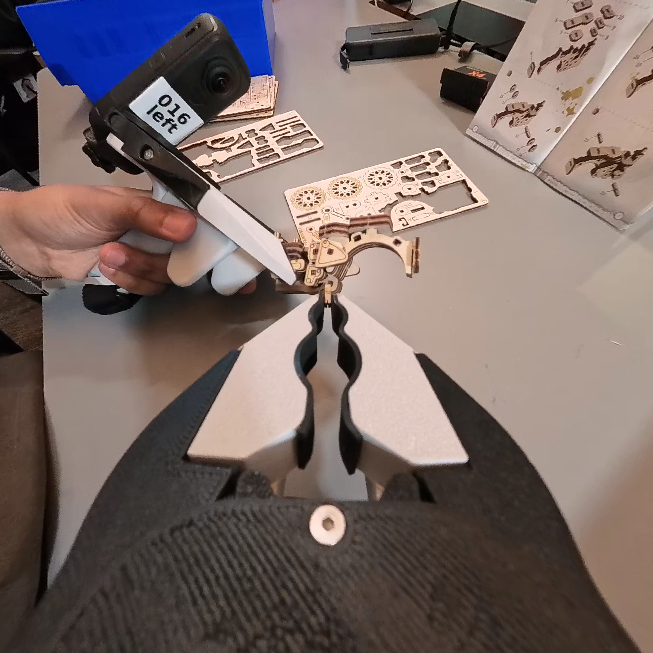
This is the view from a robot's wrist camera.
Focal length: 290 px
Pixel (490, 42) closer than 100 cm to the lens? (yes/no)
yes

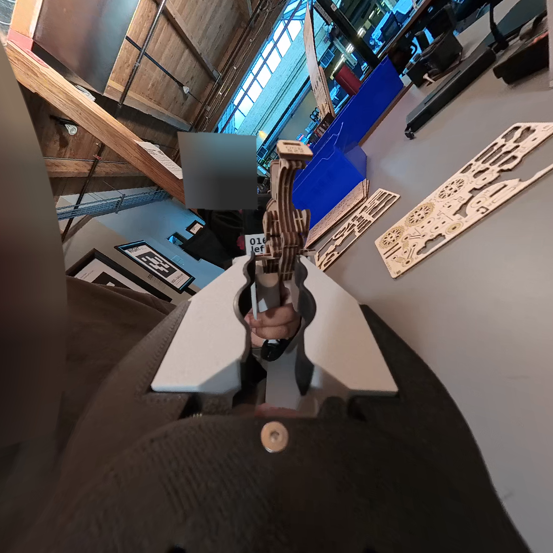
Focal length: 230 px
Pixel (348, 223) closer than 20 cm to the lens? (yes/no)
no

